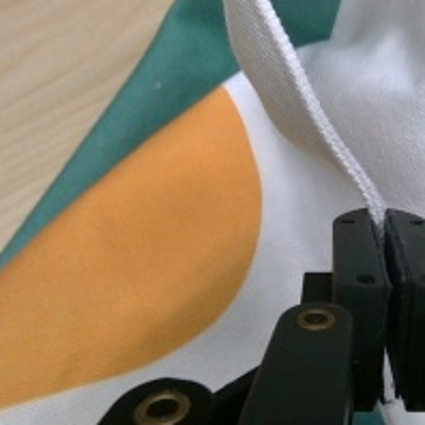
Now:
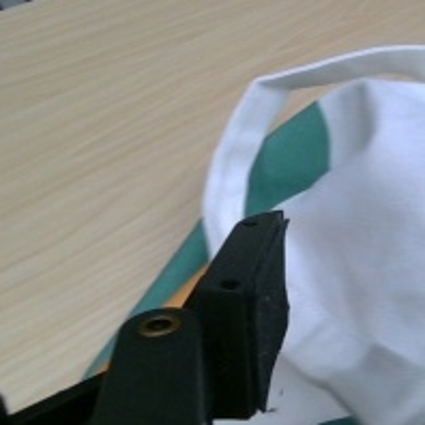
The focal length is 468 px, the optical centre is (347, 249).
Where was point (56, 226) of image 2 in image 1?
out of view
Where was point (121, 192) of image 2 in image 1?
[40, 39]
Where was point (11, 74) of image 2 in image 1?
out of view
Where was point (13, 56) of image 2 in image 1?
out of view
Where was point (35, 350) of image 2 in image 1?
out of view
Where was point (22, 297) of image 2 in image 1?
out of view
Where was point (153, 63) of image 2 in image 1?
out of view
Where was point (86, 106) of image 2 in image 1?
out of view
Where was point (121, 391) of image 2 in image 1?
on the gripper
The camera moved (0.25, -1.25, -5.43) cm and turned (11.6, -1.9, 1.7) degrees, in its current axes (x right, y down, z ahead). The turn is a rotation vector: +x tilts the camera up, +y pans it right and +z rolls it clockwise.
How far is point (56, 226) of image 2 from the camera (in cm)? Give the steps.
Match in image 1: out of view, so can't triangulate
Depth by eye ≈ 28.1 cm
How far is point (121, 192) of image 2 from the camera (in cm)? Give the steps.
Match in image 1: (40, 39)
Lens distortion: small
Corrected for the turn = (40, 39) rotated by (-11.6, 1.9, -1.7) degrees = (76, 156)
Parallax in x = 76 - 121 = -45 px
Pixels from centre = 76 - 347 = -271 px
Depth = (focal length * move right - pixels from centre * move ahead) / parallax = (468 * 0.25 - (-271) * (-5.43)) / (-45) = (117 - 1471.53) / (-45) = -1354.53 / (-45) = 30.1 cm
